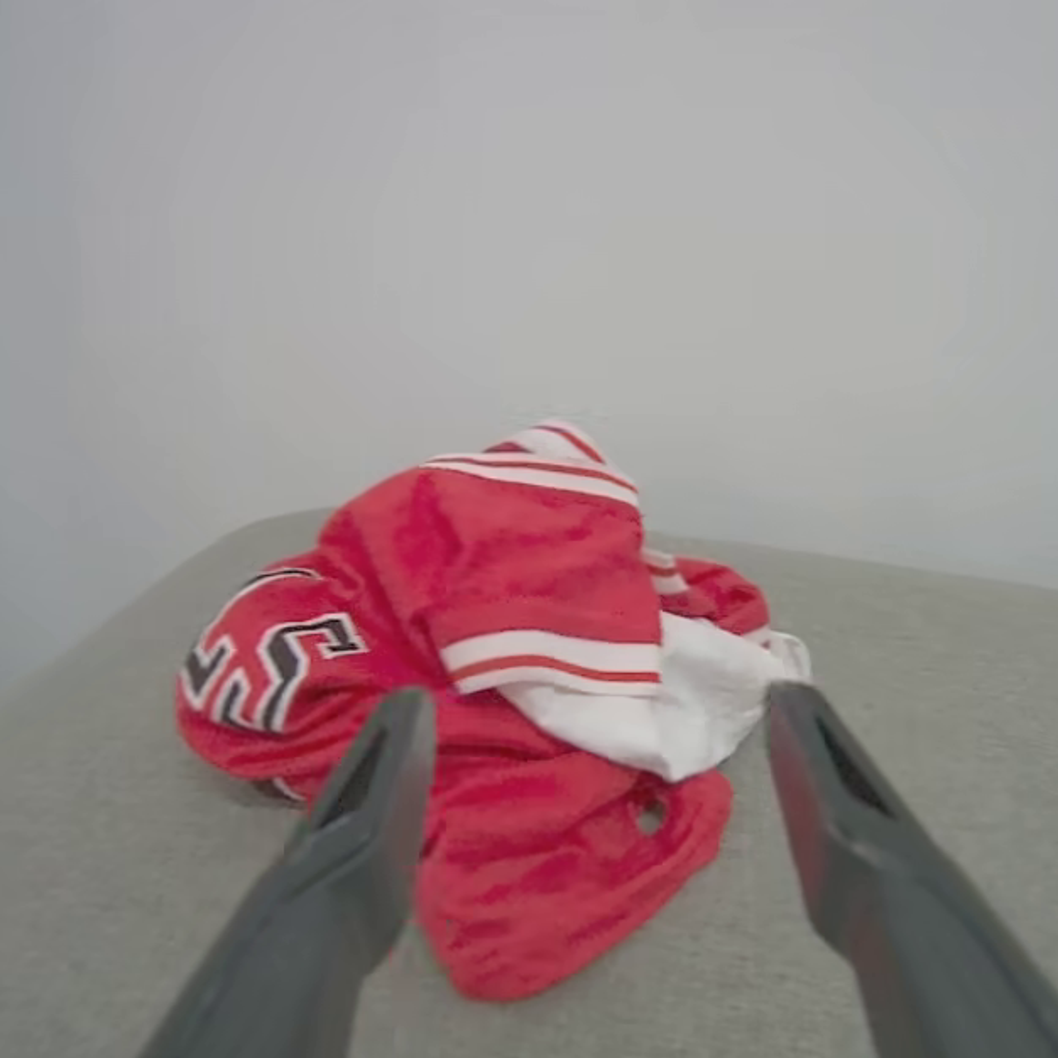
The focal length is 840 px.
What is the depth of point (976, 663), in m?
0.378
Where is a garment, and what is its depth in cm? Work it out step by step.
Pixel: (509, 712)
Opposite edges: (322, 531), (698, 871)
Span in pixels = sqrt((698 - 322)**2 + (871 - 531)**2) = 507 px
Real span ~ 17.1 cm
Depth = focal length * real span / span in pixels = 840 * 17.1 / 507 = 28.3 cm
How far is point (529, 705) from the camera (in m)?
0.252
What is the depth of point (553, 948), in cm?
22.8
